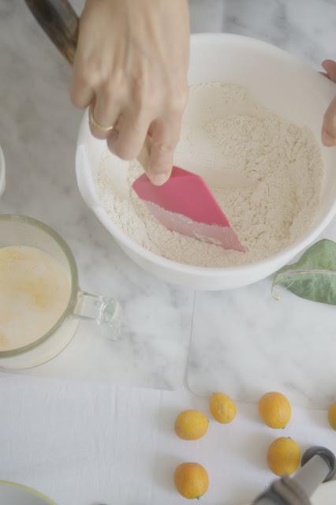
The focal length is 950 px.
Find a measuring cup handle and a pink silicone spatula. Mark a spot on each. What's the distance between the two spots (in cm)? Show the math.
Measuring cup handle: at (99, 312), depth ≈ 79.4 cm
Pink silicone spatula: at (188, 208), depth ≈ 80.1 cm
Offset across the image ≈ 11.4 cm
Depth offset = 80.1 − 79.4 = 0.7 cm
Total distance = √(offset across the image² + depth offset²) = √(11.4² + 0.7²) = 11.4 cm
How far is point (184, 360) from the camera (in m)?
0.837
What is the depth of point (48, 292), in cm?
82.6
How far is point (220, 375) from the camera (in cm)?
83.2
